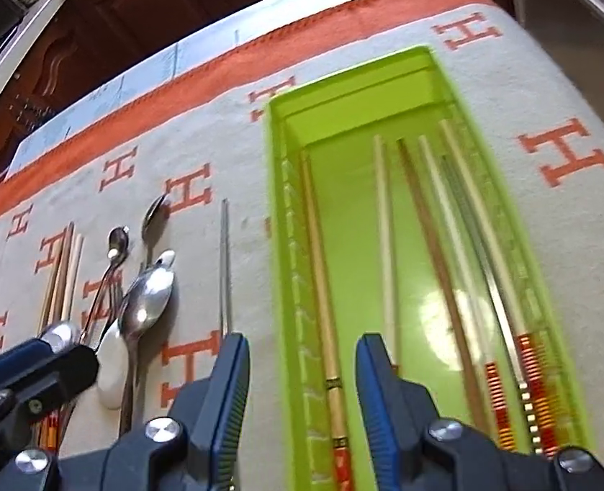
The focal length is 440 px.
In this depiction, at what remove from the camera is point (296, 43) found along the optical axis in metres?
0.40

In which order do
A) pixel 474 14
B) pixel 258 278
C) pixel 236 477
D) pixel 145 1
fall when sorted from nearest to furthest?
1. pixel 236 477
2. pixel 258 278
3. pixel 474 14
4. pixel 145 1

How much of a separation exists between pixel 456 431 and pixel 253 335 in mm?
187

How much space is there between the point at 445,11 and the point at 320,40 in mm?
121

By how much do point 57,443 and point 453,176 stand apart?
33.1 centimetres

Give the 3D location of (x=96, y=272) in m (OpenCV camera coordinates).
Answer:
(-0.173, 0.024, 0.343)

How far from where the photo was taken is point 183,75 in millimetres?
455

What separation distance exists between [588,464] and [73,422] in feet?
1.04

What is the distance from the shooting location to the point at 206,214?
322mm

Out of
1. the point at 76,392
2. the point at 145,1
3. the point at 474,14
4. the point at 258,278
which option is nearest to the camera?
the point at 76,392

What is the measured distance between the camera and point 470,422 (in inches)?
7.10

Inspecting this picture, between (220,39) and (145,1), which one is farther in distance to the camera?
(145,1)

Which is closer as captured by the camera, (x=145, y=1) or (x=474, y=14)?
(x=474, y=14)

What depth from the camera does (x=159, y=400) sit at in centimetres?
25.6

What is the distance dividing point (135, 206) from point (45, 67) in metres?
0.70

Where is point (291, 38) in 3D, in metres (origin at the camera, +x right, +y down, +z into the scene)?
(-0.011, -0.207, 0.407)

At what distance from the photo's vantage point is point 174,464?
7.7 cm

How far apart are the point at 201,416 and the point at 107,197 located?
35.5 centimetres

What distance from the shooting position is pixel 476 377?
0.19 m

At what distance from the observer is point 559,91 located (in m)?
0.25

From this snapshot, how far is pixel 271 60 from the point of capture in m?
0.40

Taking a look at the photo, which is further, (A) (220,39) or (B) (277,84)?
(A) (220,39)

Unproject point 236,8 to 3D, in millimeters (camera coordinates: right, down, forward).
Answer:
(-169, -607, 1006)
